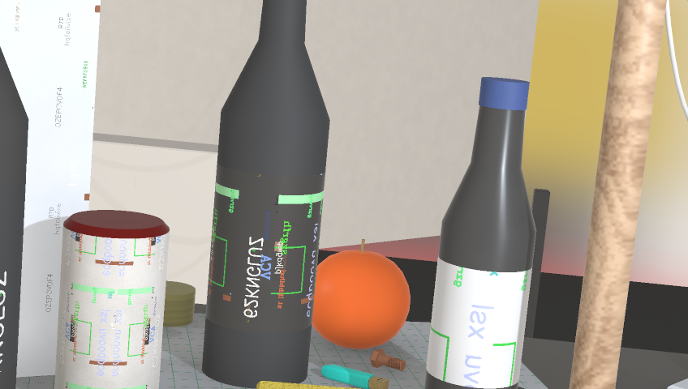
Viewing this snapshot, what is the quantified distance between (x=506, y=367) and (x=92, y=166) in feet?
8.086

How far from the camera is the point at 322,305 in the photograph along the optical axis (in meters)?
0.958

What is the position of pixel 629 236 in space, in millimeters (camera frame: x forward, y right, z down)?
(723, 164, 24)

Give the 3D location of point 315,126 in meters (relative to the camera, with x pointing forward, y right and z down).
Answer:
(0.853, -0.019, -0.046)

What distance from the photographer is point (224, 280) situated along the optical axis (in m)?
0.867

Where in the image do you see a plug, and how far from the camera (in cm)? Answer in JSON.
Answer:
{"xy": [354, 377], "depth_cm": 89.3}

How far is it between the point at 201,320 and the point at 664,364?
379mm

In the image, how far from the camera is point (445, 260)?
79.1 cm

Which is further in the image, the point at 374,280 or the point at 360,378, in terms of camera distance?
the point at 374,280

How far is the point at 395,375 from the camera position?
3.047 feet

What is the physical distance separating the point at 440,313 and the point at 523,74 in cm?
547.2

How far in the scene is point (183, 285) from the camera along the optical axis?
3.369ft

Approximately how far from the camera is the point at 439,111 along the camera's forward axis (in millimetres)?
5798

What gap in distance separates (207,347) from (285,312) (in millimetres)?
65

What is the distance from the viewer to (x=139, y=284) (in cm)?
77.6

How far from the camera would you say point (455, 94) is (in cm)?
585.2

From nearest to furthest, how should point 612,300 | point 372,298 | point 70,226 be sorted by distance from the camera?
point 612,300
point 70,226
point 372,298

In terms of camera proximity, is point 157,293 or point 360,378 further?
point 360,378
